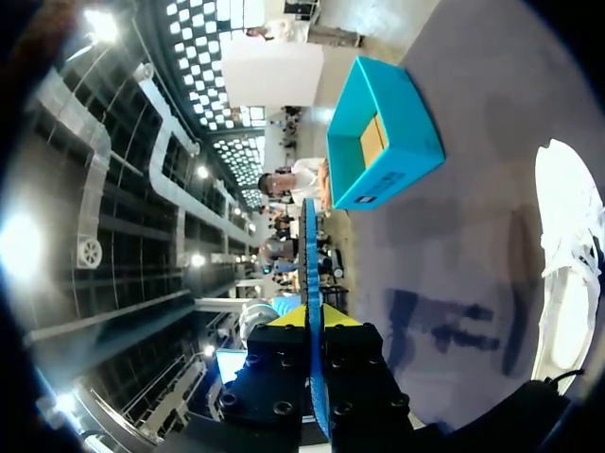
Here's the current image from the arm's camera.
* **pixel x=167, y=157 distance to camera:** 4.46 m.
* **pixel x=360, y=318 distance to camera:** 0.78 m.
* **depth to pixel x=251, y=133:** 6.51 m.
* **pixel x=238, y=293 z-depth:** 7.28 m.
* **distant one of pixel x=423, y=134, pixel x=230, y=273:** Pixel x=230, y=273.
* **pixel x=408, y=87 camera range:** 0.33 m.
